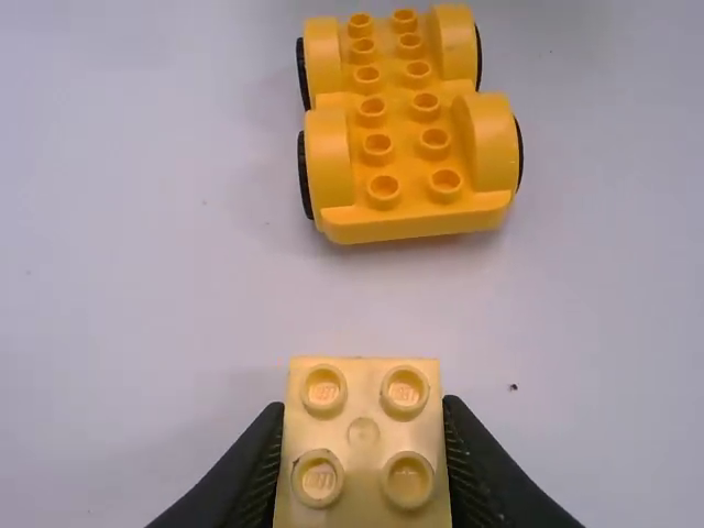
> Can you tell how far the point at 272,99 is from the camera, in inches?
6.8 inches
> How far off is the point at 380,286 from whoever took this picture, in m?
0.125 meters
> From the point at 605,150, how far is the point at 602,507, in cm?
11.2 centimeters
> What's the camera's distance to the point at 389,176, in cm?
11.5 centimeters
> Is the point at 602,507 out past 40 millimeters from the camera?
Yes
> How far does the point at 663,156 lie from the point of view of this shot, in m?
0.144 meters
